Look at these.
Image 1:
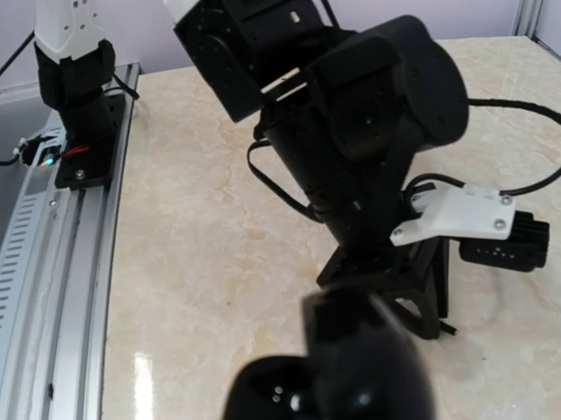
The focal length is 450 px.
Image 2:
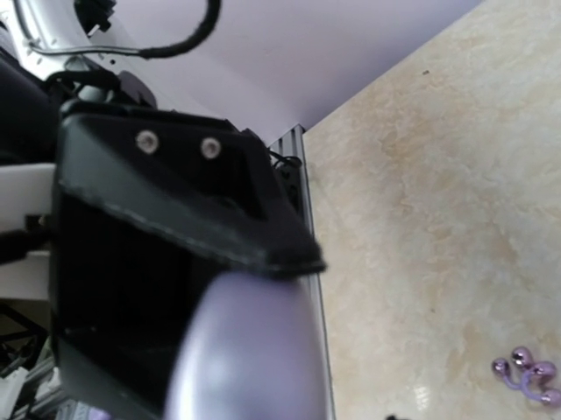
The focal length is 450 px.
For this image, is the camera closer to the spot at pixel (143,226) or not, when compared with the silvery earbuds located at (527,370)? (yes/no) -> yes
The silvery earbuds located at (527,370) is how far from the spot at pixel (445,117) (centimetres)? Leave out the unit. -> 33.5
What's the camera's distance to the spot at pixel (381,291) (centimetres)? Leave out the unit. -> 41.0
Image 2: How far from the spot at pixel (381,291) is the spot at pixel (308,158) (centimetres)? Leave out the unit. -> 32.7
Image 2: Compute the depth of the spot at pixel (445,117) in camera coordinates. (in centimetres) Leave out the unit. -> 51.1
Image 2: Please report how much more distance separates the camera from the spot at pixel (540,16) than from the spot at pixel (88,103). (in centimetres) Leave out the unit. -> 36.8
